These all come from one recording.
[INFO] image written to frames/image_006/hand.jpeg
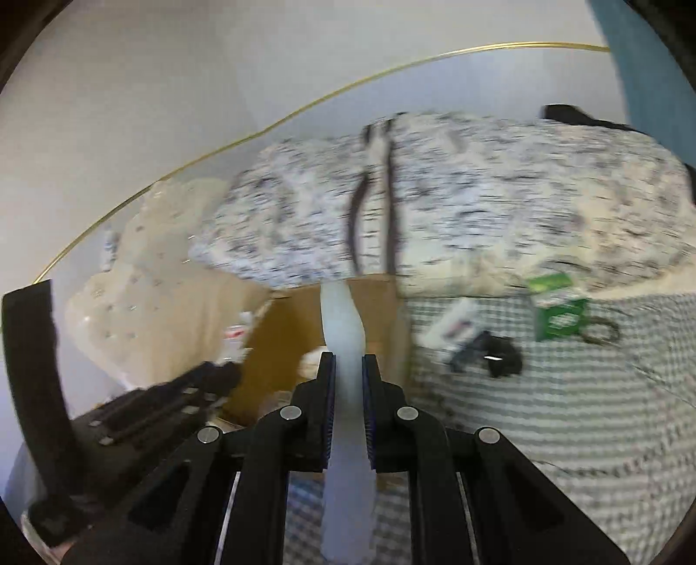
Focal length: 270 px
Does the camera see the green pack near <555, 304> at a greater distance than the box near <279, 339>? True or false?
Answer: false
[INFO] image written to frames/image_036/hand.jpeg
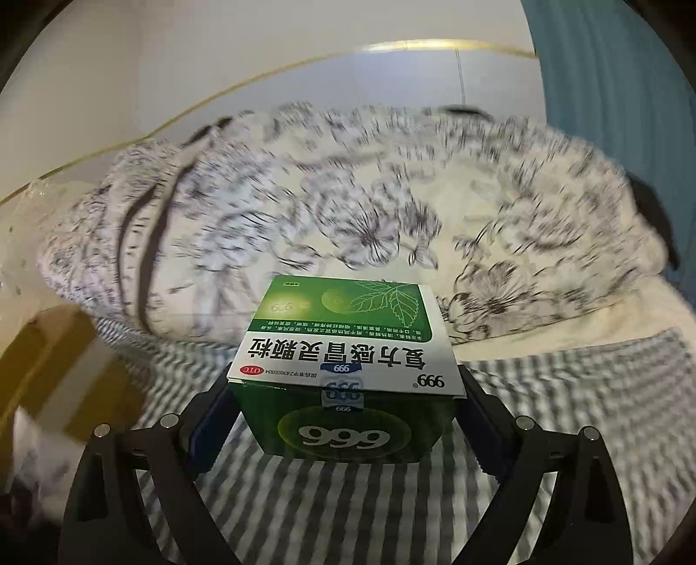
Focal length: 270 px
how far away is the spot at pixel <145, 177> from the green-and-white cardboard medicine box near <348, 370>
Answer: 24.7 inches
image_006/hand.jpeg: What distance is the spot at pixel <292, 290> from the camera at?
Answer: 18.1 inches
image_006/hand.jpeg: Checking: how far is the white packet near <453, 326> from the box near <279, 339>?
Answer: 11.3 inches
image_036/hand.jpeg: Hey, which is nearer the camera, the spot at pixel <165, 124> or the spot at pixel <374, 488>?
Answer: the spot at pixel <374, 488>
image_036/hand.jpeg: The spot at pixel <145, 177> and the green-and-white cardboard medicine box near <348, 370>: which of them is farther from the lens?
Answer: the spot at pixel <145, 177>
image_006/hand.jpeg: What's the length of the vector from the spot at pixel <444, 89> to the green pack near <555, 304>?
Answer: 40.7 inches
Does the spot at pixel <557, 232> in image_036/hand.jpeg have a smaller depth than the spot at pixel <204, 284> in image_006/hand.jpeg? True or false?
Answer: true
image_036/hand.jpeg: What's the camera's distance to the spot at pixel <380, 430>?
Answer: 3.8 inches
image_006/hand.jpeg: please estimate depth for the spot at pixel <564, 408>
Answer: 9.5 inches
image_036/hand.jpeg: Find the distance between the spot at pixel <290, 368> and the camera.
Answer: 3.5 inches
